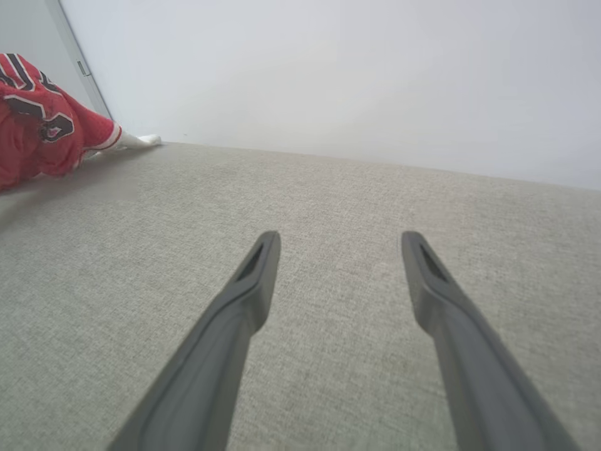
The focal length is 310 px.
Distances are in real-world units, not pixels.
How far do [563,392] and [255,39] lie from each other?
62.1cm

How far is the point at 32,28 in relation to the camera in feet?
2.332

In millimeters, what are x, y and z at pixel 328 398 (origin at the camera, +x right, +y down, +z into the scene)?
(13, 77, 135)

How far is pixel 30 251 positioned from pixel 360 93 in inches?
18.38

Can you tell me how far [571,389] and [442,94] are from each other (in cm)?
43.2

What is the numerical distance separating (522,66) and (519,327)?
0.395 m

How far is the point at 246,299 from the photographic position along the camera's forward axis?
8.1cm

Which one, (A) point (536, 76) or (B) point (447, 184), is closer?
(B) point (447, 184)

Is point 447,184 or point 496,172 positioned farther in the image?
point 496,172

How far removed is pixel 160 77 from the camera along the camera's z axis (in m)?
0.714

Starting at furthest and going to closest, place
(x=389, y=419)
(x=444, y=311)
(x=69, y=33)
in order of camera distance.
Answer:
(x=69, y=33) → (x=389, y=419) → (x=444, y=311)

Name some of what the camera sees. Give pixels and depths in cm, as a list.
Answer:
- pale wall (375, 81): 47.7 cm
- garment (12, 125): 32.3 cm

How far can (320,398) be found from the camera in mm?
135

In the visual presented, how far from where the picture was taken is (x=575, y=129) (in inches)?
14.60

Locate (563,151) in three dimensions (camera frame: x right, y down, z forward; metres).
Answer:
(0.379, -0.107, 0.390)

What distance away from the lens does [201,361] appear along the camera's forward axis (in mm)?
66

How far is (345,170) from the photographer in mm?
340

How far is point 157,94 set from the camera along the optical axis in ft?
2.463
